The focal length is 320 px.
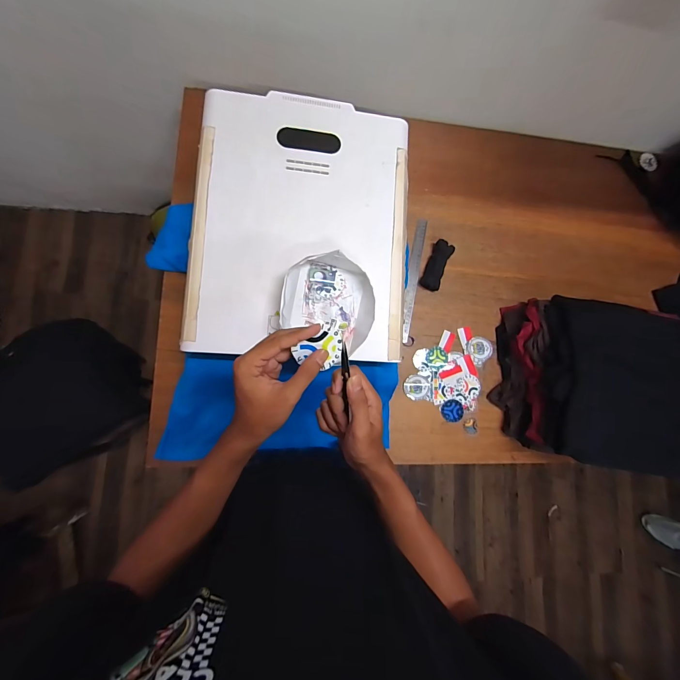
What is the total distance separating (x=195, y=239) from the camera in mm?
582

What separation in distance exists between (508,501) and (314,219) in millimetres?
1670

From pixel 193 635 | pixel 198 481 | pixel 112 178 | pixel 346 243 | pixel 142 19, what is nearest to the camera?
pixel 193 635

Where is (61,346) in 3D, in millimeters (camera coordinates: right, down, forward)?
(-802, 19, 923)

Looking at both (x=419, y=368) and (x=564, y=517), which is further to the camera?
(x=564, y=517)

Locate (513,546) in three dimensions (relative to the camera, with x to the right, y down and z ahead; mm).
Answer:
(856, 1016, 1582)

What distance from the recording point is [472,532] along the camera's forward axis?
1539 mm

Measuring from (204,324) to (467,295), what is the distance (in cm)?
62.3

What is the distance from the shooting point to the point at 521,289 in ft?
2.788

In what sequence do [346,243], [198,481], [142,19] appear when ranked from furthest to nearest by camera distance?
[142,19] > [346,243] > [198,481]

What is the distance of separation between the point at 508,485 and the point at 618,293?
1.113m

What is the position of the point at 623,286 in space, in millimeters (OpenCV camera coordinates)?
(774, -146, 877)

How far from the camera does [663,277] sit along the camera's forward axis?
91.2 cm

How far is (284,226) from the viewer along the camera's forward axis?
0.612 metres

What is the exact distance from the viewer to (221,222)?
0.593m

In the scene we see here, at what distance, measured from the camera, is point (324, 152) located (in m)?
0.628

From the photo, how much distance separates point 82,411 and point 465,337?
1.125 meters

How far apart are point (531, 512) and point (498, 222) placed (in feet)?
4.869

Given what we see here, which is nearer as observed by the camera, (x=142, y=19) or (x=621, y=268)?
(x=621, y=268)

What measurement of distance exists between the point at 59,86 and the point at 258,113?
1245 mm

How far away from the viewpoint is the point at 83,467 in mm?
1400

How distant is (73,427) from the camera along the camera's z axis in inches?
37.37

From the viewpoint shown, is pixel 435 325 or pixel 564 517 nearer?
pixel 435 325
